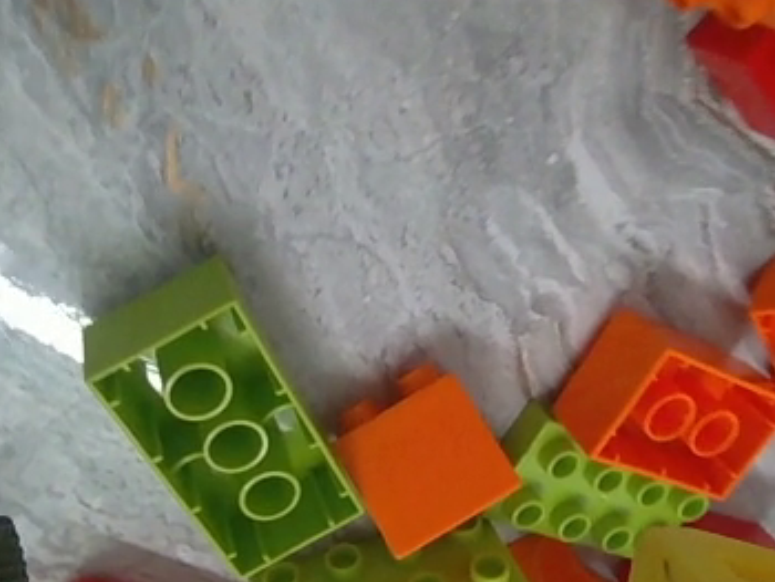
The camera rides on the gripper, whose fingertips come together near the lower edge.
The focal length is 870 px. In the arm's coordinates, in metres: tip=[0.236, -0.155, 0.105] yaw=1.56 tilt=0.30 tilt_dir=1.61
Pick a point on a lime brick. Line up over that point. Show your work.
Lime brick: at (226, 437)
Spot straight below the gripper: (183, 238)
Error right in the picture: about 0.004 m
Error up in the picture: about -0.039 m
Picture right, in the arm's axes = (cos(yaw), sin(yaw)) = (cos(1.56), sin(1.56)) = (0.011, 1.000)
Picture up, in the arm's axes = (-sin(yaw), cos(yaw)) = (-1.000, 0.011)
Move = error right * picture right + error up * picture up = 0.004 * (0.011, 1.000) + (-0.039) * (-1.000, 0.011) = (0.039, 0.004) m
Target = tip + move = (0.236, -0.155) + (0.039, 0.004) = (0.275, -0.151) m
Length of the move = sqrt(0.039^2 + 0.004^2) = 0.039 m
Lined up to begin with (within 0.02 m)? 0.039 >= 0.02, so no
